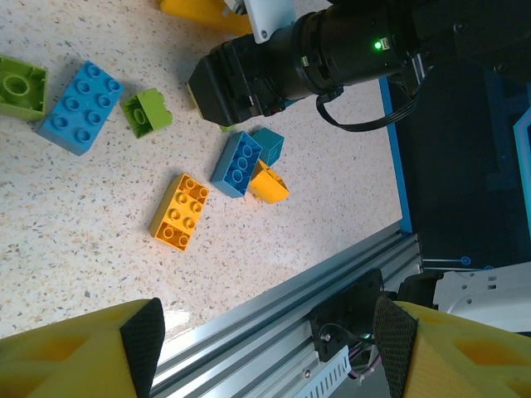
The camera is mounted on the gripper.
Scanning the photo bottom row first and moving up, which gets encountered later, the orange lego at (178,212) or the green lego at (148,111)?
Answer: the green lego
In a copy of this image mirrored top-to-bottom, is the blue lego at (80,108) to the left or right of the orange lego at (178,212)?
Answer: left
Which way would a fan aimed from the orange lego at (178,212) at the blue lego at (80,108) push the air, right or left as seen by the camera?
Answer: left
For the green lego at (148,111) to be kept by the crop, which half of the frame should be trimmed off, left or right?
Answer: right
